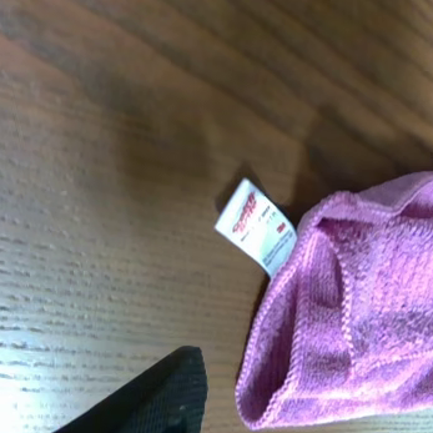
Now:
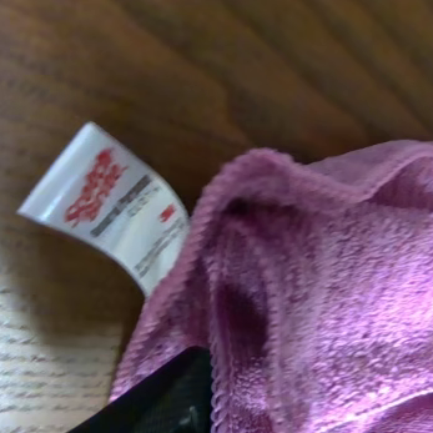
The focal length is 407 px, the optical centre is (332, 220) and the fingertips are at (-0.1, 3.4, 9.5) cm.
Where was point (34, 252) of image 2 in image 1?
[209, 250]
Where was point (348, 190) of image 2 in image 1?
[387, 209]
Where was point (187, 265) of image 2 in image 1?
[295, 256]
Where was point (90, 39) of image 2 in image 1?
[239, 131]
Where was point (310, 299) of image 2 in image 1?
[366, 279]
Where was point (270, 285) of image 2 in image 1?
[343, 270]
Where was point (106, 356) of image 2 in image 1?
[246, 314]
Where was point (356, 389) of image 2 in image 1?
[398, 339]
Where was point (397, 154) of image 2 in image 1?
[415, 183]
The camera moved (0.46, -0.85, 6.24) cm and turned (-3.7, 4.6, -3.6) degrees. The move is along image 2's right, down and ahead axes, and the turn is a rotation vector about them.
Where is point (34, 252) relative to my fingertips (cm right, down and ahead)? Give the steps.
In image 1: (209, 250)
Lens distortion: small
Without the rotation = (209, 250) rotated by (3.7, -4.6, 3.6) degrees = (172, 215)
Parallax in x = 172 − 34 = 138 px
Pixels from centre = 172 − 332 = -160 px
Depth = (focal length × move right − pixels from centre × move ahead) ÷ parallax = (407 × 0.46 − (-160) × 6.24) ÷ 138 = (187.22 − (-998.4)) ÷ 138 = 1185.62 ÷ 138 = 8.6 cm
Right of the camera = (x − centre x) × depth ÷ focal length = (34 − 332) × 8.6 ÷ 407 = -6.3 cm
Down from the camera = (y − centre y) × depth ÷ focal length = (252 − 220) × 8.6 ÷ 407 = 0.7 cm
From the fingertips = (right, down, depth) − fingertips = (-6.3, 0.7, 8.6) − (-0.1, 3.4, 9.5) = (-6.2, -2.7, -0.9) cm
Would closing now pinch that exact spot? no
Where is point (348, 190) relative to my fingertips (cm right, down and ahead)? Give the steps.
In image 1: (387, 209)
Lens distortion: small
Without the rotation = (387, 209) rotated by (3.7, -4.6, 3.6) degrees = (356, 185)
Parallax in x = 356 − 348 = 8 px, too small to triangulate
Estimated depth ≈ 10.1 cm
Right of the camera = (x − centre x) × depth ÷ focal length = (348 − 332) × 10.1 ÷ 407 = 0.4 cm
Down from the camera = (y − centre y) × depth ÷ focal length = (190 − 220) × 10.1 ÷ 407 = -0.7 cm
From the fingertips = (right, down, depth) − fingertips = (0.4, -0.7, 10.1) − (-0.1, 3.4, 9.5) = (0.5, -4.1, 0.6) cm
Would closing now pinch that exact spot? no
